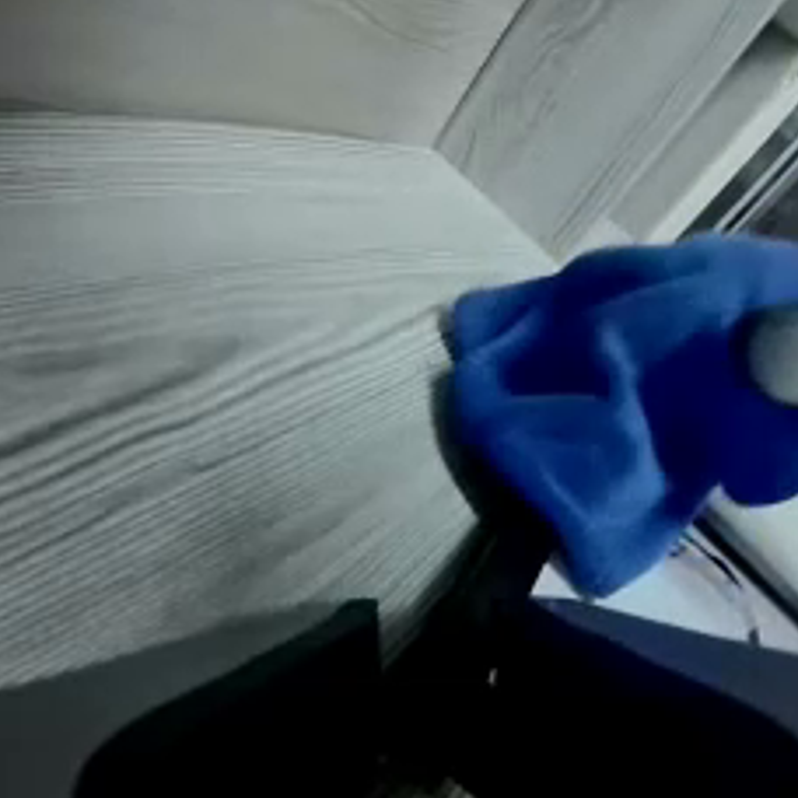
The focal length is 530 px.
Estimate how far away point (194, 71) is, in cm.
20.5
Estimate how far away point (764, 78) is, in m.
0.45
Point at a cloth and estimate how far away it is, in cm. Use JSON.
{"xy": [600, 390], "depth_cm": 15.7}
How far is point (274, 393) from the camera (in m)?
0.14
